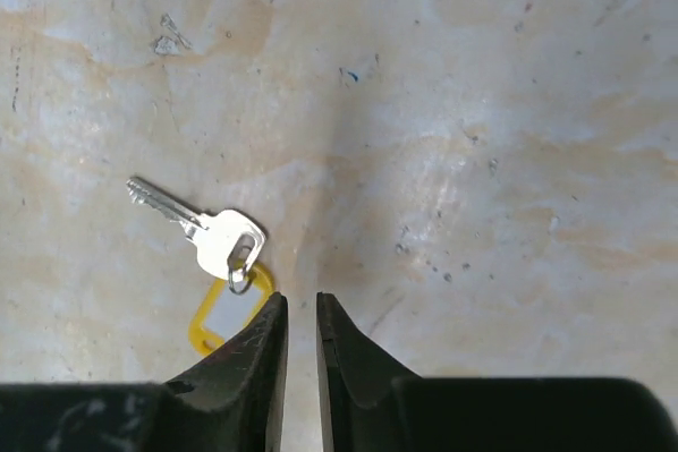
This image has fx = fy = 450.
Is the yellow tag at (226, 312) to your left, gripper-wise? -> yes
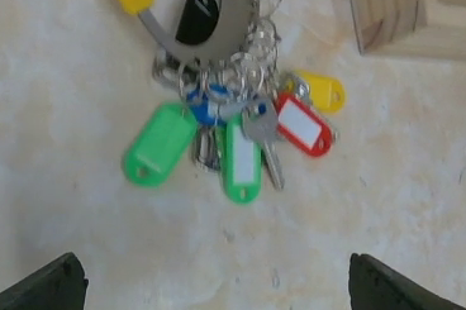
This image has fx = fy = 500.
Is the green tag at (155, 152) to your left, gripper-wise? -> yes
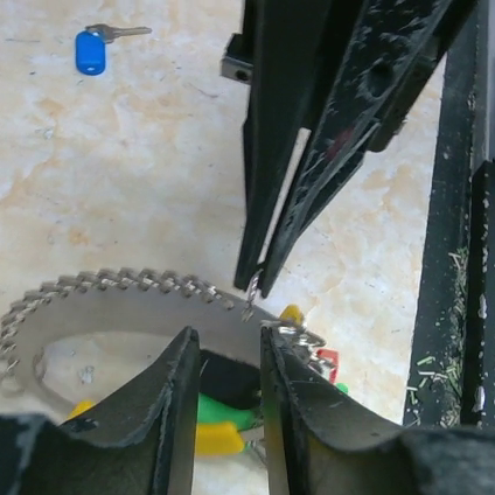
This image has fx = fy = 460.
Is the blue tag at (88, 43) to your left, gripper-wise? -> yes
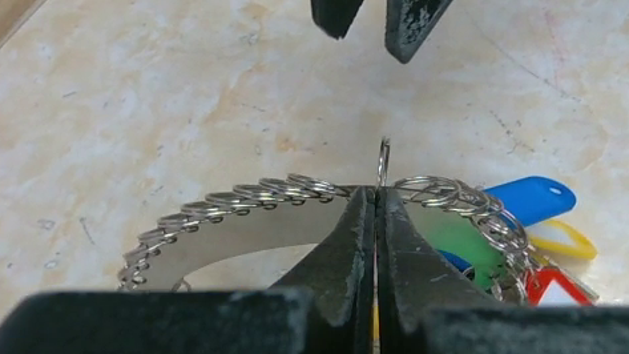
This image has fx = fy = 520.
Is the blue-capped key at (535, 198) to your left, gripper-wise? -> no
